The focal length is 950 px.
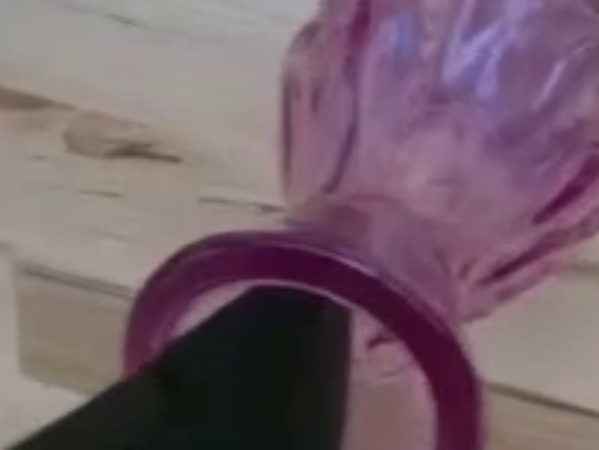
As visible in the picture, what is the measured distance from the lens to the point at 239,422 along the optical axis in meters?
0.072

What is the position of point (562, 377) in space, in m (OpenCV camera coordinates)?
(0.061, 0.035, 0.219)

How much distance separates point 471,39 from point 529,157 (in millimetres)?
18

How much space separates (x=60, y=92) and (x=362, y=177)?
139 mm

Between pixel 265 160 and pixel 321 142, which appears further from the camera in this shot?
pixel 265 160

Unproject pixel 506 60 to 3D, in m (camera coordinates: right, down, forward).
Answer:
(0.028, -0.022, 0.126)

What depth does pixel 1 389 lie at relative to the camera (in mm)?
292

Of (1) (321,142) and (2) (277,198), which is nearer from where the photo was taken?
(1) (321,142)

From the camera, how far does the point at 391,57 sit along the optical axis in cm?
12.5

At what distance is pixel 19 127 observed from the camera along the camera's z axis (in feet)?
0.800

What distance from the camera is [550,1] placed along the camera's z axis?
134mm

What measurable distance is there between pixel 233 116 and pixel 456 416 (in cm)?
13.7

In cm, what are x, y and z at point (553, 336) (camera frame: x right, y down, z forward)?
(5.8, 2.5, 21.5)

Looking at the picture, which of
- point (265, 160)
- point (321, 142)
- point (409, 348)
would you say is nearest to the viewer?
point (409, 348)

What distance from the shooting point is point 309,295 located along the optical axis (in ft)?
0.300

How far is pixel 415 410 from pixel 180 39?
0.139m

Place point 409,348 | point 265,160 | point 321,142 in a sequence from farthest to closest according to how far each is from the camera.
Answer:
point 265,160 > point 321,142 > point 409,348

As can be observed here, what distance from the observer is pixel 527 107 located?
12.4 centimetres

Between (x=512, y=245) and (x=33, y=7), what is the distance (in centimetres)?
14.4

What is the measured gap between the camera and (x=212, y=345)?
8.0cm

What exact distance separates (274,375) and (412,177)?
0.041 m

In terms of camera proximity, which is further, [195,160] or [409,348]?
[195,160]

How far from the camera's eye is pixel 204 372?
7.5cm
